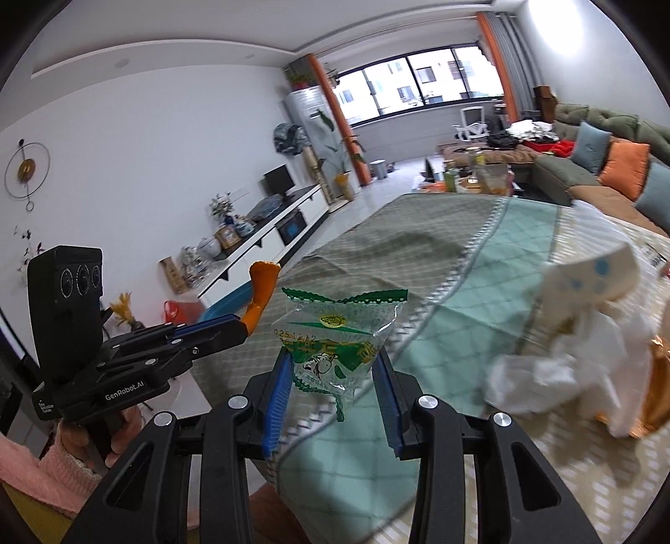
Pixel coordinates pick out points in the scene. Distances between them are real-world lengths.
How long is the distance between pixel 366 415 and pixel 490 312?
0.13m

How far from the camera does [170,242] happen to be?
160.5 cm

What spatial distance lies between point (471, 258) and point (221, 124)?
2.67 metres

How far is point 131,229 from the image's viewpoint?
1.32 metres

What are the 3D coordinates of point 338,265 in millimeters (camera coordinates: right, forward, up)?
(9, 325, 29)

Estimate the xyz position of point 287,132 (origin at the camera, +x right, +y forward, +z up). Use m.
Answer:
(-0.532, 2.686, 1.887)

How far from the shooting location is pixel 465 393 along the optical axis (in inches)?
5.63

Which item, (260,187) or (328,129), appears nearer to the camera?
(260,187)

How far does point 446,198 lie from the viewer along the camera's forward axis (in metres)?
0.38

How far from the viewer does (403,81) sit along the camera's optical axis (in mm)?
3349

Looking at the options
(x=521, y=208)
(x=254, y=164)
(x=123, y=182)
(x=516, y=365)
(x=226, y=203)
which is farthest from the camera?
(x=254, y=164)

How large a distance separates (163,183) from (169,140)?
41.1 cm

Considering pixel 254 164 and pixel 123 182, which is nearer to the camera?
pixel 123 182

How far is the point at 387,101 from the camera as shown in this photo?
3.70 metres

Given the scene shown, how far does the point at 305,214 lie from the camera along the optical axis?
2561 millimetres

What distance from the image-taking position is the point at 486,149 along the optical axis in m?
1.86

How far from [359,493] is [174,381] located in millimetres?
1742
